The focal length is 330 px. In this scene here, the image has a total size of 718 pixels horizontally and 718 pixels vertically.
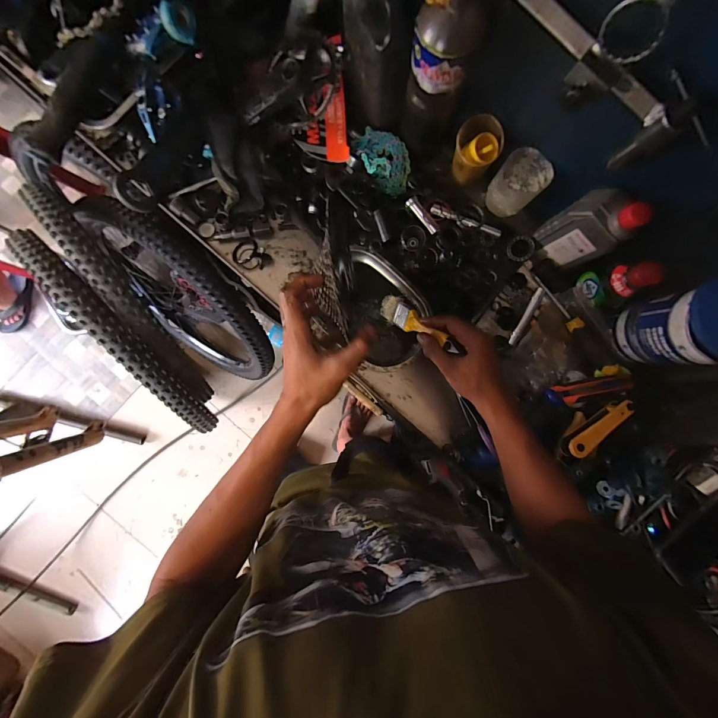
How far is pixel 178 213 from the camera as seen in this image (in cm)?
55.0

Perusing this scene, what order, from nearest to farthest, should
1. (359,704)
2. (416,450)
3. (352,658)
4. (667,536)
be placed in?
(359,704) → (352,658) → (667,536) → (416,450)

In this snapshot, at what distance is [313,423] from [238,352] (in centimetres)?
42.3

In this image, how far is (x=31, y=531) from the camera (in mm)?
1335

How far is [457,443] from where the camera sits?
1.871 feet

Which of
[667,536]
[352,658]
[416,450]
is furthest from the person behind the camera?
[416,450]

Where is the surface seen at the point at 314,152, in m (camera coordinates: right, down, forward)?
(-0.074, -0.341, 0.552)

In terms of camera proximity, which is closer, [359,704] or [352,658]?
[359,704]

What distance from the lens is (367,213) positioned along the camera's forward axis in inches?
22.48

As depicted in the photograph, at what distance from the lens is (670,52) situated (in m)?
0.314

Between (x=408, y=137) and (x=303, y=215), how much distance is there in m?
0.210

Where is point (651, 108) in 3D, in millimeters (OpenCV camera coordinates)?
(301, -257, 343)

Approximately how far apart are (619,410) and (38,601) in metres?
2.021

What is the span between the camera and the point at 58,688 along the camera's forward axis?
24.5cm

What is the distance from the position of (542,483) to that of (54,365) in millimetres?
1771

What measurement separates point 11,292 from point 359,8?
1615 millimetres

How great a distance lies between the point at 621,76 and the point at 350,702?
56.1cm

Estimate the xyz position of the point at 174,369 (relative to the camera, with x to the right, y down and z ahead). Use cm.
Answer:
(-46.5, 2.6, 84.2)

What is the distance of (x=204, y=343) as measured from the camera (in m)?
1.307

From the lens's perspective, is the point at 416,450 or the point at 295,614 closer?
the point at 295,614

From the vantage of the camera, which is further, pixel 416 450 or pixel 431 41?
pixel 416 450

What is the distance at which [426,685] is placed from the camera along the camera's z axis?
16.9cm

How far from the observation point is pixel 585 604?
0.217 metres
